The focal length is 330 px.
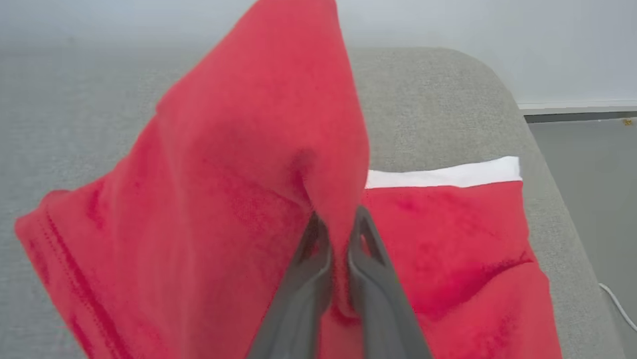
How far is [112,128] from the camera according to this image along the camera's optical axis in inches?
10.56

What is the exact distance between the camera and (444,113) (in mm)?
304

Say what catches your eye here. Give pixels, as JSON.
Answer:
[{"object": "floor", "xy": [627, 208]}]

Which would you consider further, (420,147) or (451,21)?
(451,21)

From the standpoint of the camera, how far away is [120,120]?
27.2cm

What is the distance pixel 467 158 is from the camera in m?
0.279

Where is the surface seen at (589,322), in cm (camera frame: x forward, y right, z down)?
(21.4, 20.3, 10.6)

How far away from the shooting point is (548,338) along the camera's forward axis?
18.2 cm

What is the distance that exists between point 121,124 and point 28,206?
0.083 m

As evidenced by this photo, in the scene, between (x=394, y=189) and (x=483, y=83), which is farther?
(x=483, y=83)

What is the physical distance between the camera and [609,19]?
0.465m

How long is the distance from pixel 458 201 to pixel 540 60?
475mm

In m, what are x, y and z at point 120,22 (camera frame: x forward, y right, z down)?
(0.444, -0.245, -0.194)

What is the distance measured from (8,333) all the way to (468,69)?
426 millimetres

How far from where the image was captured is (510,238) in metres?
0.205

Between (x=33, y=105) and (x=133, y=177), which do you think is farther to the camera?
(x=33, y=105)

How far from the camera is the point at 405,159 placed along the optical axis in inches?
10.71

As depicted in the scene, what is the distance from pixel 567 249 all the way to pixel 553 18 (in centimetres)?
39.1
